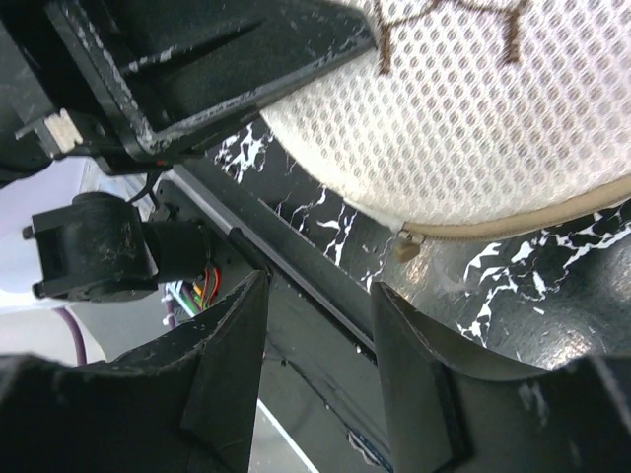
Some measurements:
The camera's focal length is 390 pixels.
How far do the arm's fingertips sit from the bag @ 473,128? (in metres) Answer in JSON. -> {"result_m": 0.079}
